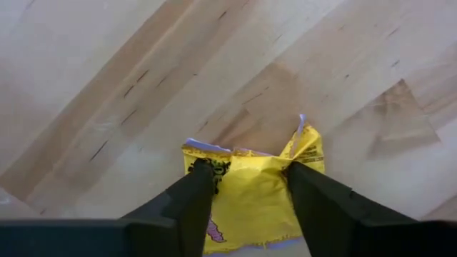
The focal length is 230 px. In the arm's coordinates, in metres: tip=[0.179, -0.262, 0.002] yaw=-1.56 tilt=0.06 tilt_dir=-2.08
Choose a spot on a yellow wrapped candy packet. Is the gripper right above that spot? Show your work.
Yellow wrapped candy packet: pixel (250, 190)
Where the gripper would land: (251, 171)
Error right in the image ≈ -0.002 m
Error up in the image ≈ -0.004 m
Image right, in the arm's axes = (cos(yaw), sin(yaw)) = (cos(-1.56), sin(-1.56)) = (0.011, -1.000)
Image up, in the arm's axes = (-sin(yaw), cos(yaw)) = (1.000, 0.011)
Move = error right × image right + error up × image up = -0.002 × (0.011, -1.000) + (-0.004) × (1.000, 0.011) = (-0.004, 0.002) m
New position = tip + move = (0.179, -0.262) + (-0.004, 0.002) = (0.175, -0.260) m
Length of the move = √((-0.004)² + 0.002²) = 0.004 m
Lined up (within 0.02 m)? 0.004 < 0.02, so yes
